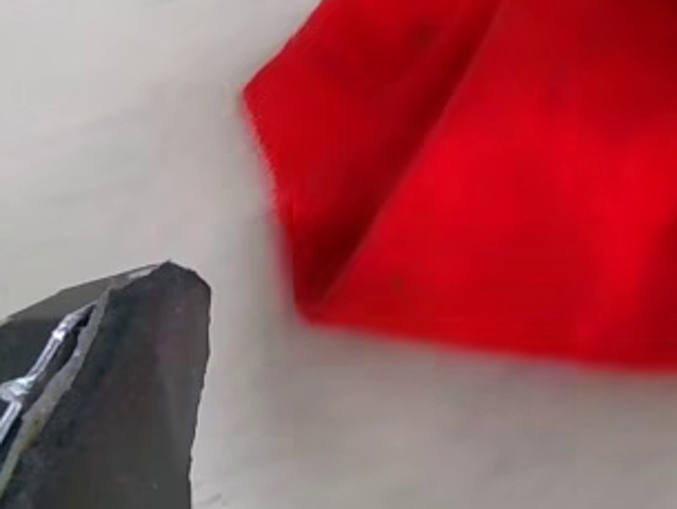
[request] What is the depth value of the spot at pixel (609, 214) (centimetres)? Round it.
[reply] The spot at pixel (609, 214) is at a depth of 12 centimetres.
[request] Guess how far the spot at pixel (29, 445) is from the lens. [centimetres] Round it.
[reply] The spot at pixel (29, 445) lies at roughly 7 centimetres from the camera.
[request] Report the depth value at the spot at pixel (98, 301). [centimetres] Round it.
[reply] The estimated depth of the spot at pixel (98, 301) from the camera is 8 centimetres.
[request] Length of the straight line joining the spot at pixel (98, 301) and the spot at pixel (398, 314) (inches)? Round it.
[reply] The spot at pixel (98, 301) and the spot at pixel (398, 314) are 2 inches apart.
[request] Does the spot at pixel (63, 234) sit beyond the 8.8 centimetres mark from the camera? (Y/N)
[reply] Y
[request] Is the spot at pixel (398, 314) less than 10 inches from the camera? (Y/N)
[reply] Y
